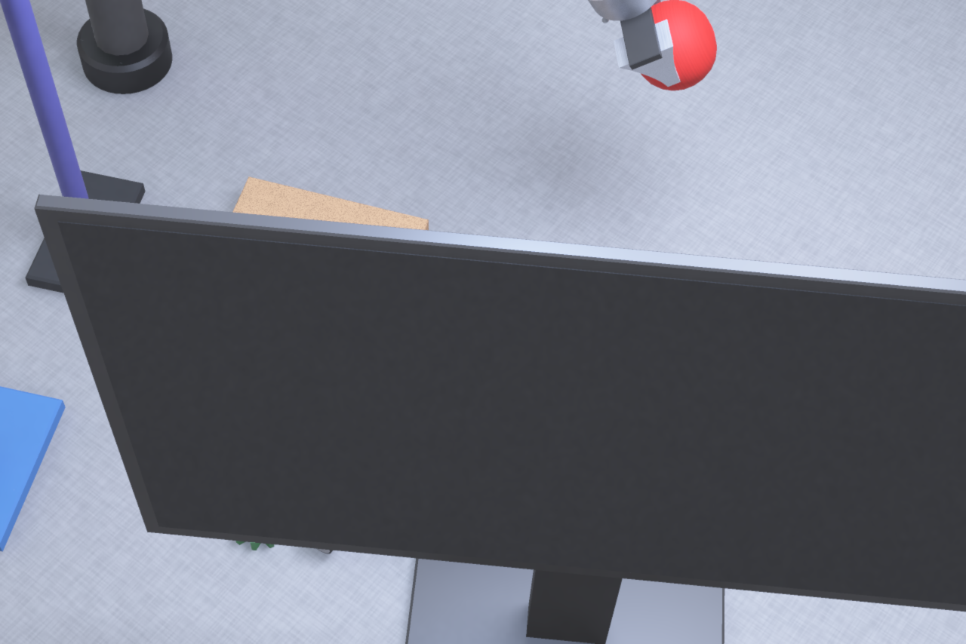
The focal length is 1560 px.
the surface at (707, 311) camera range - 71 centimeters
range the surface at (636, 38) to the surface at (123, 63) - 49 centimeters
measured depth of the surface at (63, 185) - 119 centimeters
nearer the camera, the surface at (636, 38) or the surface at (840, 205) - The surface at (636, 38)
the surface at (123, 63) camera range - 132 centimeters
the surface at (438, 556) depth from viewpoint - 96 centimeters
